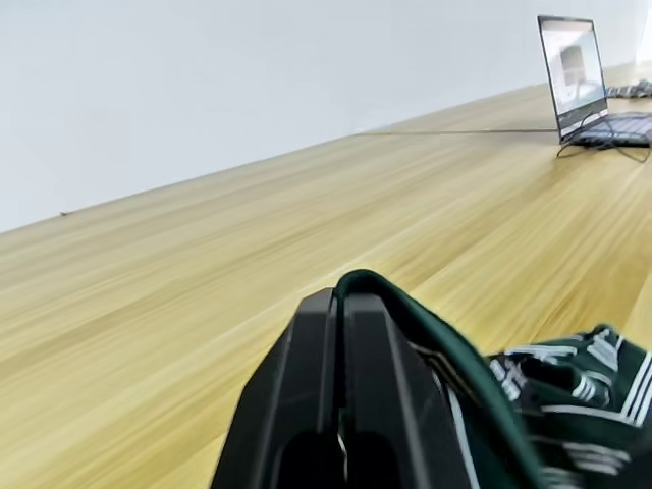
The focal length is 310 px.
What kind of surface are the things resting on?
They are resting on a light surface with a wood-grain look.
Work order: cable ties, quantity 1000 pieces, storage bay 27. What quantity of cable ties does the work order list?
1000 pieces
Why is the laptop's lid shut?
The laptop's lid isn't shut; it is open with the screen showing.
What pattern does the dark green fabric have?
White stripes
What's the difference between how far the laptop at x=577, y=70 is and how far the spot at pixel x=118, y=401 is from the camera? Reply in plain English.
Around 37 centimetres deeper.
